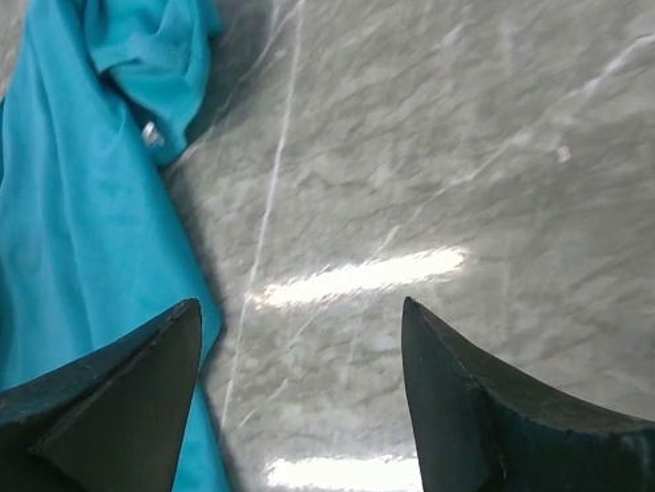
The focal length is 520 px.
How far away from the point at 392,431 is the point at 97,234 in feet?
0.78

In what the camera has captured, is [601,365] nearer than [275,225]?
Yes

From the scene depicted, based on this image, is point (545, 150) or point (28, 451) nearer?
point (28, 451)

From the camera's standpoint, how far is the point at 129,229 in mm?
339

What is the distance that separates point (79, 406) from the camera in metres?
0.08

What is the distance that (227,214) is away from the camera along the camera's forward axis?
326 millimetres

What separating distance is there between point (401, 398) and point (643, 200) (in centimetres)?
14.0

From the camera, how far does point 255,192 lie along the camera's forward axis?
12.46 inches

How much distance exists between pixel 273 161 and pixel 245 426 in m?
0.16

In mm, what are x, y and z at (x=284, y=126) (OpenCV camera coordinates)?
(-26, -71, 311)

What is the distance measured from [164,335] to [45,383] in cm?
3.0

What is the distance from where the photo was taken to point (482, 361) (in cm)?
9.9

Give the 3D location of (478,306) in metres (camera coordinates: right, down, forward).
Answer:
(0.071, 0.028, 0.246)

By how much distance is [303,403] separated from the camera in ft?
0.94

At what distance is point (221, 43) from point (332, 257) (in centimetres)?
16.8

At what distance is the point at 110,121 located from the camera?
0.34m

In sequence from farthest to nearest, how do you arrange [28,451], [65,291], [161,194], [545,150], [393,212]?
[65,291] > [161,194] > [393,212] > [545,150] > [28,451]

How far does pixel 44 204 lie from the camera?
15.01 inches

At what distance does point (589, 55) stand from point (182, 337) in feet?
0.70

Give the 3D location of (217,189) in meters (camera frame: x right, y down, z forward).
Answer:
(-0.071, -0.036, 0.332)

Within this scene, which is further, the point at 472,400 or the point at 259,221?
the point at 259,221

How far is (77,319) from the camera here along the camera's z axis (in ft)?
1.21

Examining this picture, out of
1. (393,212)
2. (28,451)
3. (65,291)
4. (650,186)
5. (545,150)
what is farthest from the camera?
(65,291)
